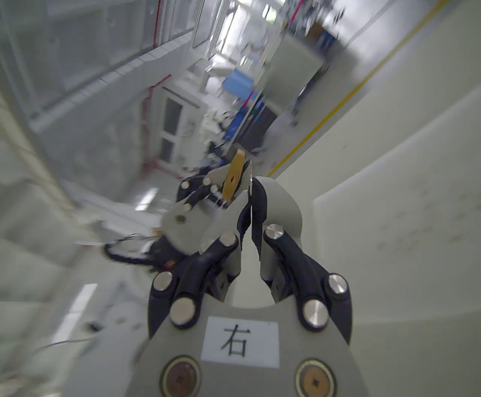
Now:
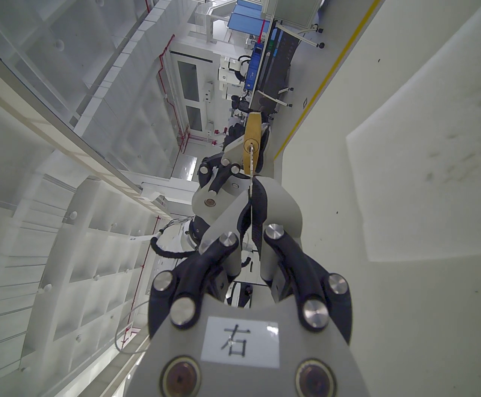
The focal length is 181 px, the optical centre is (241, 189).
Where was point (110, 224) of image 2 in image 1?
[27, 238]
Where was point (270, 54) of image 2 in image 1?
[252, 117]
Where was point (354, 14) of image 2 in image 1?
[320, 108]
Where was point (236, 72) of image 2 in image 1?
[218, 123]
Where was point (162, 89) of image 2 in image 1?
[142, 115]
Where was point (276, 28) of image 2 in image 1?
[261, 100]
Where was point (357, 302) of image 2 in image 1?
hidden
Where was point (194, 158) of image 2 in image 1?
[153, 189]
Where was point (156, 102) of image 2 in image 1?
[132, 125]
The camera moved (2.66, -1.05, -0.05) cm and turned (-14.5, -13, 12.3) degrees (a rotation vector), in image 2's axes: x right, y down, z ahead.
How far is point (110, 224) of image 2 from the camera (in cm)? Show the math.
Same point in image 1: (27, 238)
Lens distortion: too large to triangulate
Depth by eye ≈ 398.8 cm
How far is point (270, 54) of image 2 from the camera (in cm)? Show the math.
Same point in image 1: (252, 117)
Lens distortion: small
Corrected for the turn = (252, 117) rotated by (14.5, 13, -12.3) degrees = (275, 47)
Parallax in y = 47 - 54 = -7 px, too small to triangulate
Depth by eye ≈ 244.1 cm
